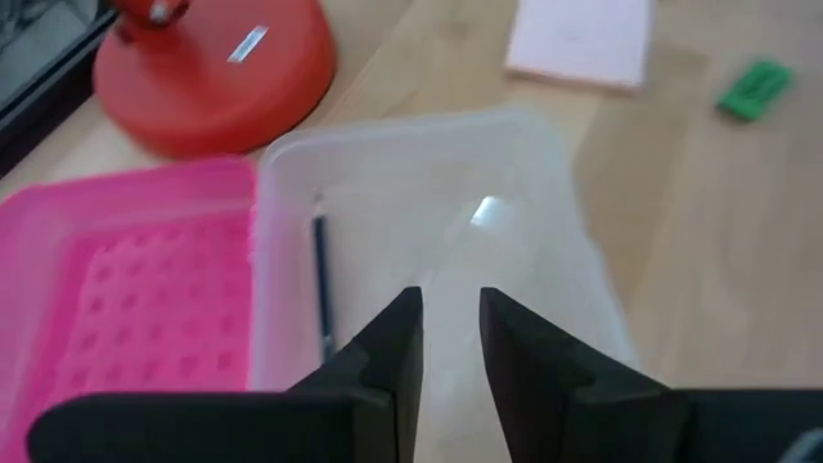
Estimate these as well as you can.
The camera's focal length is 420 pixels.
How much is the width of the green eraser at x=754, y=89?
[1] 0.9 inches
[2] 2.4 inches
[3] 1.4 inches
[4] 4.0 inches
1

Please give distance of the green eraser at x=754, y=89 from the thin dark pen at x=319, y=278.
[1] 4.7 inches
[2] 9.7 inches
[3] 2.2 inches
2

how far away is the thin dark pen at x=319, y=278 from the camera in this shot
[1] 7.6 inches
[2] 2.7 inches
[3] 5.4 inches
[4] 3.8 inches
1

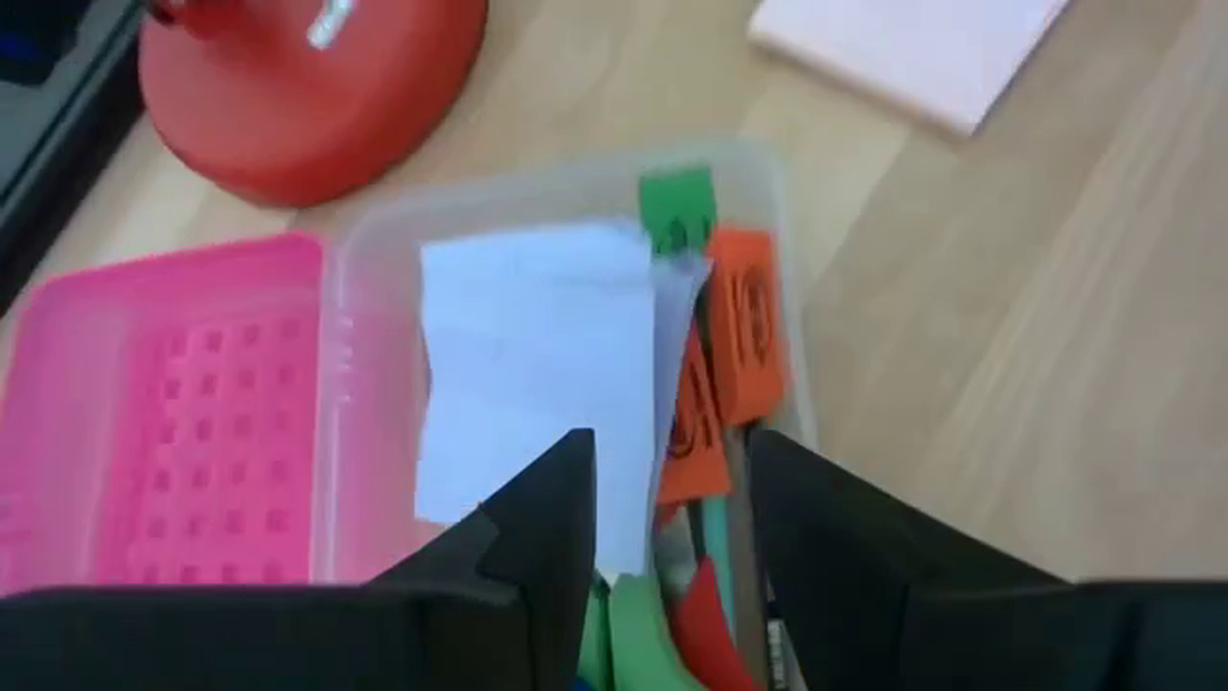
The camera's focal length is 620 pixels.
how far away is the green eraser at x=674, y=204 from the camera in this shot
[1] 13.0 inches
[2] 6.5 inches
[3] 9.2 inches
2

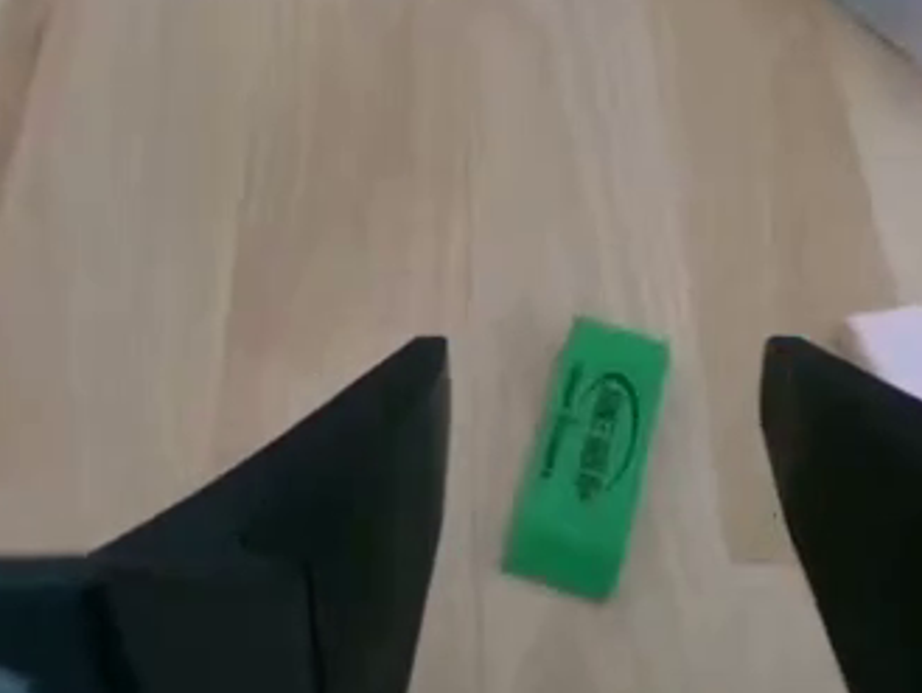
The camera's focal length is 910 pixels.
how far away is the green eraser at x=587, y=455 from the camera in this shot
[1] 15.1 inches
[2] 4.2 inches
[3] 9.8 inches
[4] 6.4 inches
4

